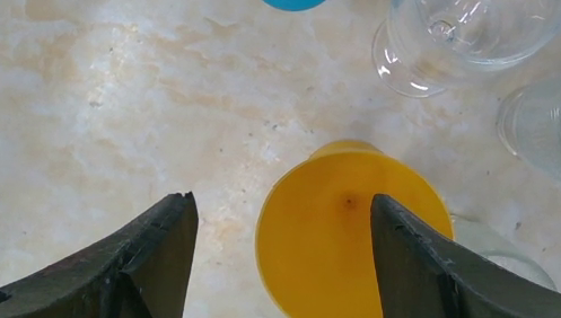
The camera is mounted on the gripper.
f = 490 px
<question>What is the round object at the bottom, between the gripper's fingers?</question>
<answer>It looks like a yellow-orange cup or bowl seen from above.</answer>
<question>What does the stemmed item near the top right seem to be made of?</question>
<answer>It seems to be made of clear glass or clear plastic.</answer>
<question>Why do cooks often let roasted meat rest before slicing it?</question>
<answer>Resting helps the meat hold on to more of its juices when it is cut.</answer>
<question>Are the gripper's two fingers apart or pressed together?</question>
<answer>The gripper's two fingers are apart.</answer>
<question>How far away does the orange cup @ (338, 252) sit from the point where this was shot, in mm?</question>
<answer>Roughly 211 mm.</answer>
